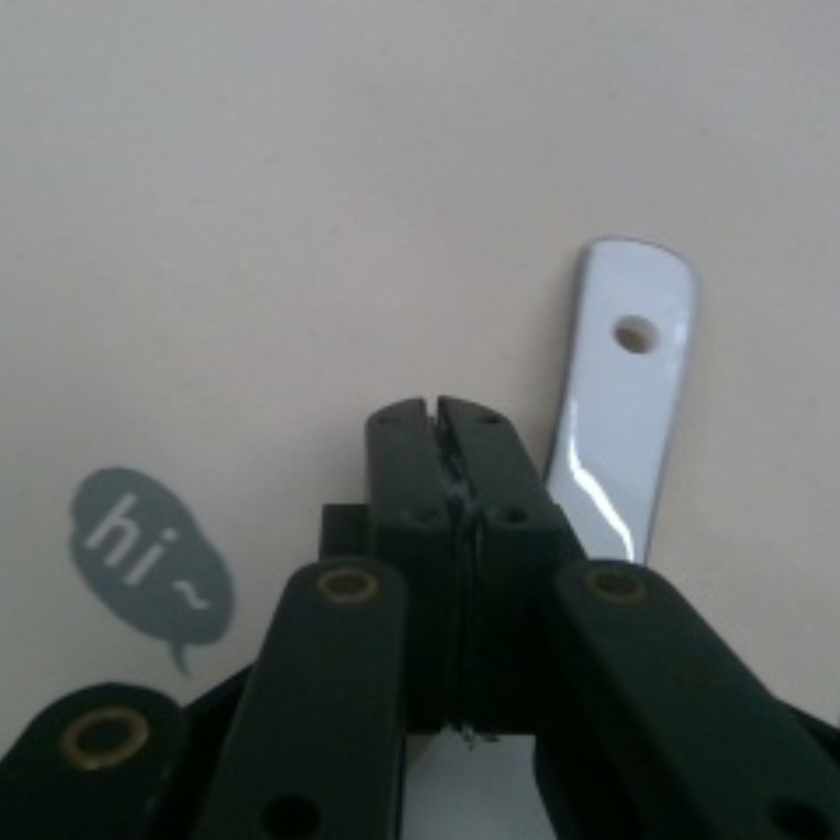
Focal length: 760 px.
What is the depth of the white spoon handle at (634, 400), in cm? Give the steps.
Actual size ≈ 1.7 cm
Edges: (566, 391), (677, 407)
Size in pixels = √((677 - 566)² + (407 - 391)²) = 112 px
Distance = focal length · actual size / size in pixels = 760 · 1.7 / 112 = 11.5 cm
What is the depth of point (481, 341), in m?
0.12
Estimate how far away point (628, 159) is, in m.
0.13
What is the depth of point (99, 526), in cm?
11.8
